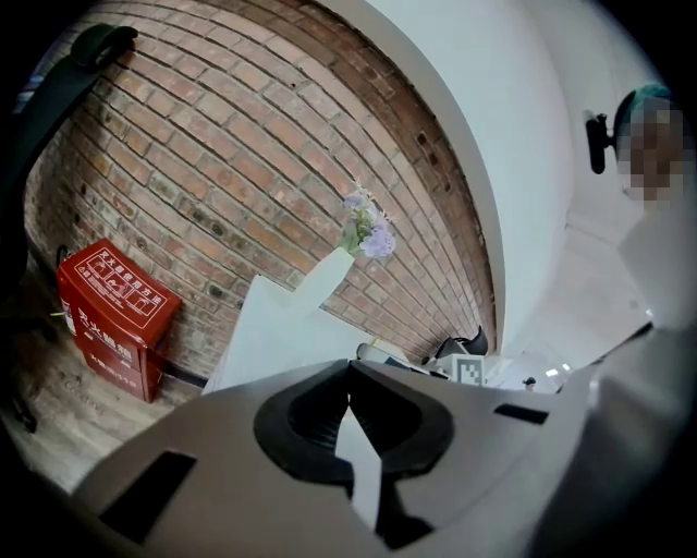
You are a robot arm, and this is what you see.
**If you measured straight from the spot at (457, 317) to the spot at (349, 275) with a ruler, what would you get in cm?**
88.7 cm

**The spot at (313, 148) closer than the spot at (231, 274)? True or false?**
true

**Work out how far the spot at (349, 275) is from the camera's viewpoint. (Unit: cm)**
55.1 cm

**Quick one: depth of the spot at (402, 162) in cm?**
42.4 cm

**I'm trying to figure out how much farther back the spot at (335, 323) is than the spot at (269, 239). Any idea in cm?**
15.3 cm

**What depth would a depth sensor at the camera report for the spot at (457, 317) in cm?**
97.2 cm

